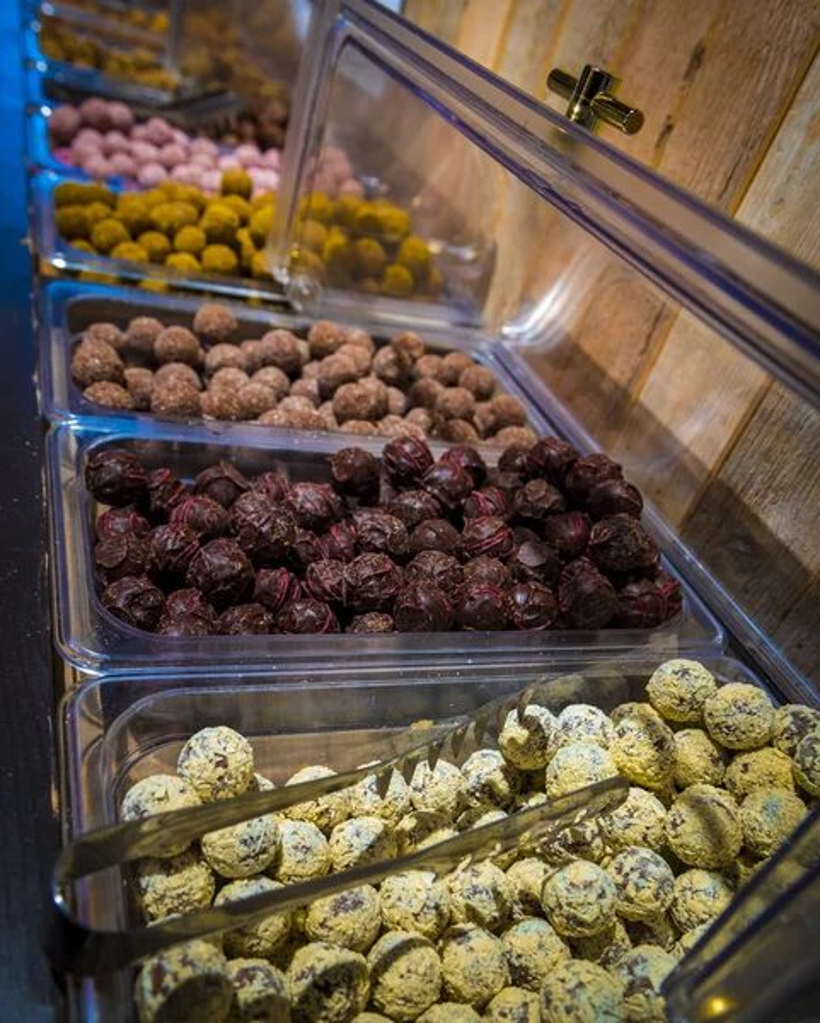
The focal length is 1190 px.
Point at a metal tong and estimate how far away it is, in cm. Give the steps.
Pixel: (219, 815)
Endpoints: (50, 918), (623, 780)
Size in the image = √((623 - 50)² + (918 - 780)²) = 589 px
Real size ≈ 20.1 cm
Distance = focal length · real size / size in the image = 1190 · 20.1 / 589 = 40.6 cm
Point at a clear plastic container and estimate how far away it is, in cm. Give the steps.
Pixel: (294, 735)
Endpoints: (63, 791), (805, 694)
Size in the image = √((805 - 63)² + (791 - 694)²) = 748 px
Real size ≈ 32.7 cm
Distance = focal length · real size / size in the image = 1190 · 32.7 / 748 = 52.0 cm
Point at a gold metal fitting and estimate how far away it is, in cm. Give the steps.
Pixel: (595, 99)
Endpoints: (549, 72), (641, 127)
Size in the image = √((641 - 549)² + (127 - 72)²) = 107 px
Real size ≈ 5.1 cm
Distance = focal length · real size / size in the image = 1190 · 5.1 / 107 = 56.7 cm
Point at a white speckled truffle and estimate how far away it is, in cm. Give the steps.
Pixel: (258, 931)
Endpoints: (244, 880), (261, 957)
Size in the image = √((261 - 244)² + (957 - 880)²) = 79 px
Real size ≈ 2.9 cm
Distance = focal length · real size / size in the image = 1190 · 2.9 / 79 = 43.7 cm
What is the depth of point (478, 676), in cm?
55.5
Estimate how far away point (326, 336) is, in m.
0.81
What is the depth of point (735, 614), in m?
0.64
